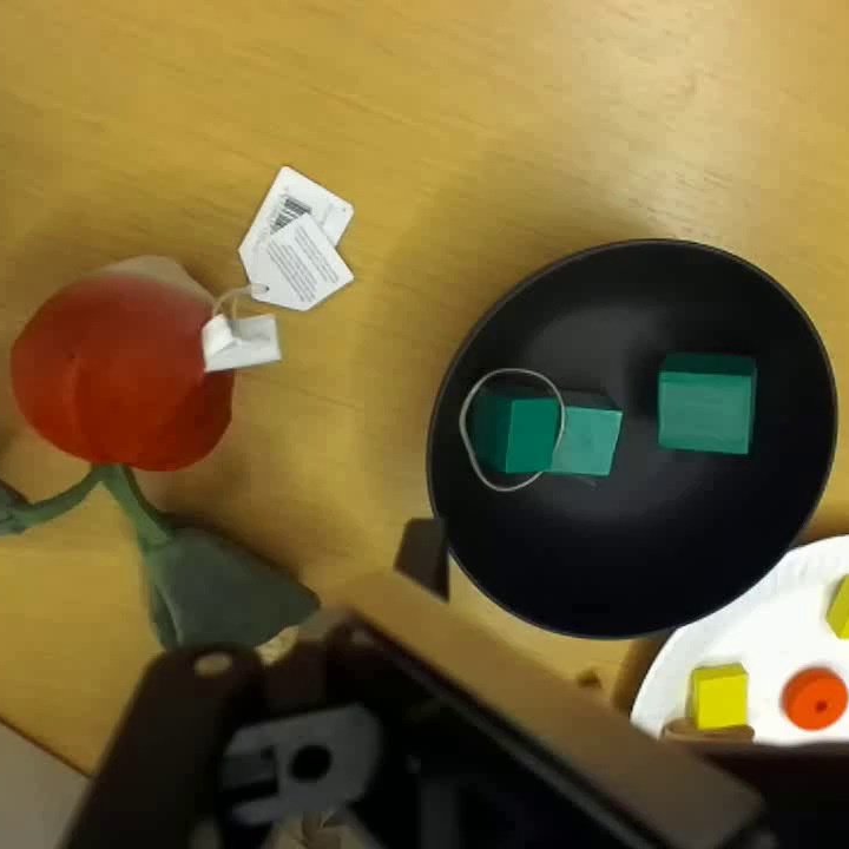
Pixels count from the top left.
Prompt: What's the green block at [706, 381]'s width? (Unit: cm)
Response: About 4.0 cm.

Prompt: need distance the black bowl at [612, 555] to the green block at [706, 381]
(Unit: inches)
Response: About 3.9 in.

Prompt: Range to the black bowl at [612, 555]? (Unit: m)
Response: About 0.413 m.

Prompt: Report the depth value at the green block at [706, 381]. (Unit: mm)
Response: About 370 mm.

